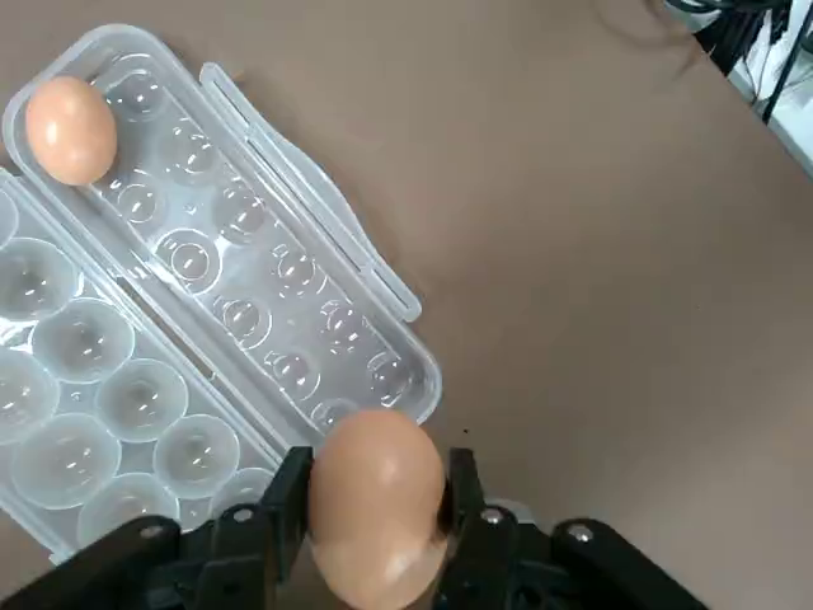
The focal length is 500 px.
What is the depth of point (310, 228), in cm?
31.0
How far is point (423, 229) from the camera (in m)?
0.326
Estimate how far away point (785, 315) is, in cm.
35.6
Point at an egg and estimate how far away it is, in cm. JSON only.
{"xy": [376, 521], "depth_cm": 12.8}
